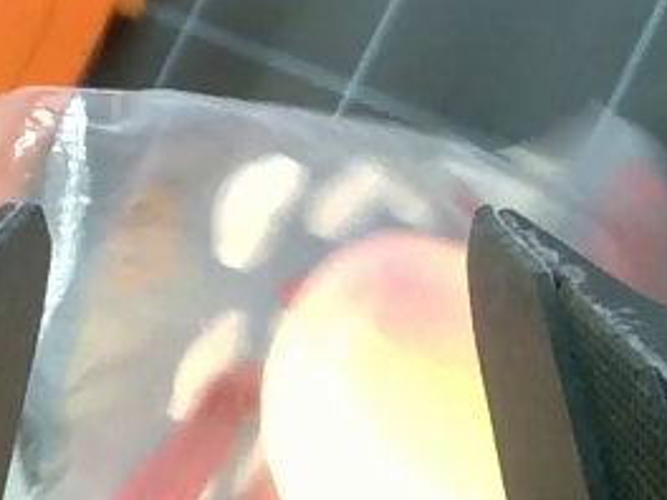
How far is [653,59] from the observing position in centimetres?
37.1

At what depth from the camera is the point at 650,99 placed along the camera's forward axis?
369 millimetres

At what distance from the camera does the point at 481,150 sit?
394mm

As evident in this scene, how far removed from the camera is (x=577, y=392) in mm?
103

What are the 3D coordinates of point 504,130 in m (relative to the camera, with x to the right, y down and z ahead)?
(0.067, -0.048, 0.394)

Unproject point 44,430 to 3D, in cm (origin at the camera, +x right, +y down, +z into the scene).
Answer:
(-5.1, 3.1, 17.6)

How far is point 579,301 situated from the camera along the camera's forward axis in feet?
0.36

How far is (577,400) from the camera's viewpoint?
4.03 inches

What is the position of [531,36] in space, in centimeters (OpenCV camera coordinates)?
(7.9, -8.6, 39.6)

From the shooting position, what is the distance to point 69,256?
15.9 cm

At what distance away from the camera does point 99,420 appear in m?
0.18

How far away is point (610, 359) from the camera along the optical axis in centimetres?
9.7
